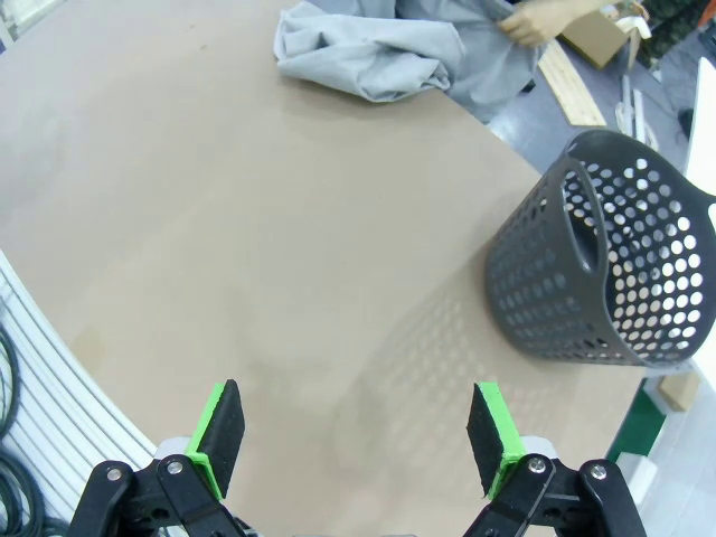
the depth at point x=581, y=198 in centimetres? Leave out the unit.
Answer: 44.8
Which one's nearer, point x=415, y=417 or point x=453, y=214?
Answer: point x=415, y=417
how far away is point x=581, y=198 from point x=453, y=214
Give it in centimetres. Leave out the unit.
Answer: 16.7
Depth to point x=317, y=25, please. Give it in centimetres. Leave out the unit.
Answer: 47.6
distance from camera to point x=639, y=273 in centimetres? Leave out the unit.
Answer: 44.0
What's the distance to point x=376, y=478 from the camera position in centimetres? Leave out the unit.
Answer: 41.5
Work out how far point x=660, y=310 is from point x=415, y=417. Give it in centimetres. Leave out the unit.
Answer: 33.3
